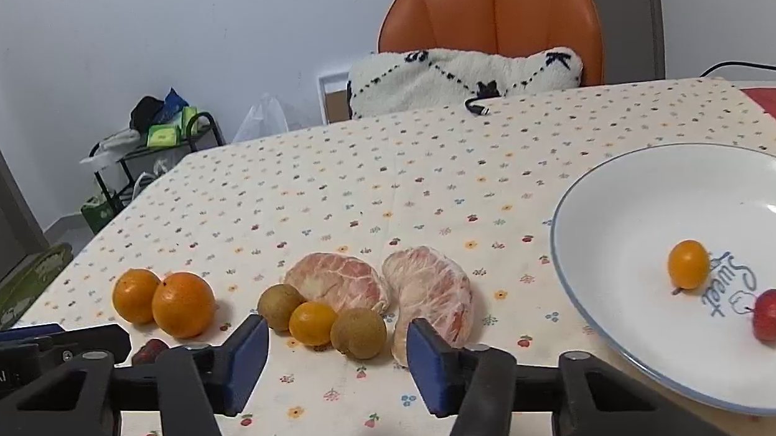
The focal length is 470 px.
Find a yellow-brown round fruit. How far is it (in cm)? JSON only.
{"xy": [359, 333], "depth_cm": 21.8}
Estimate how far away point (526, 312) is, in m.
0.22
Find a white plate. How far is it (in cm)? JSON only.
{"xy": [618, 226], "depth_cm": 23.0}
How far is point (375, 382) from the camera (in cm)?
21.2
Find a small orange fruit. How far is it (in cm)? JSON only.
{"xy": [183, 305], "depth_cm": 26.5}
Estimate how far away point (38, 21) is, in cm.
184.2
